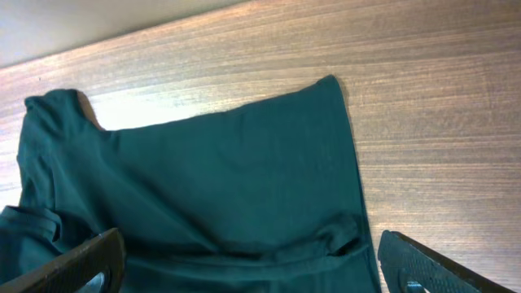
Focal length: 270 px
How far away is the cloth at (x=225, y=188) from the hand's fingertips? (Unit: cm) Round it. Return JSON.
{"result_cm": 26}
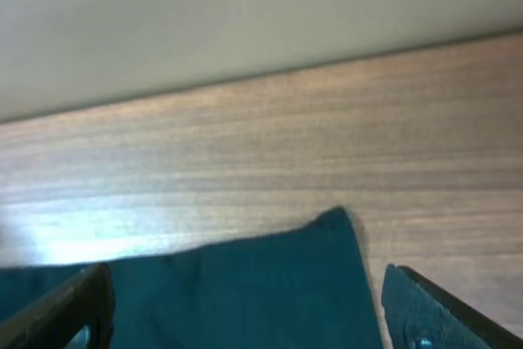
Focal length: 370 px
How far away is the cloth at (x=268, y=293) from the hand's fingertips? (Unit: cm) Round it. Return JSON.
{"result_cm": 21}
